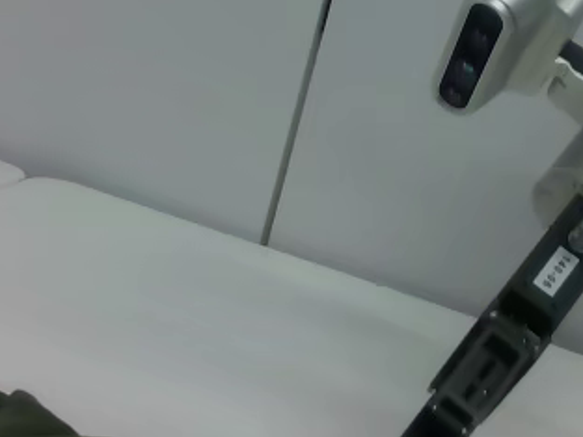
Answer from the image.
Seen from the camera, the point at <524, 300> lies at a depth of 0.438 metres.
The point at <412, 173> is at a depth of 0.802 metres.
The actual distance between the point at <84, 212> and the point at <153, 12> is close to 0.159 metres.
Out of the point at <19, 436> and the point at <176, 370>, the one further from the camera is the point at <176, 370>.
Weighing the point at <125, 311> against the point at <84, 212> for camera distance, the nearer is the point at <125, 311>.
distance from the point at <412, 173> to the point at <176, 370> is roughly 0.288 metres
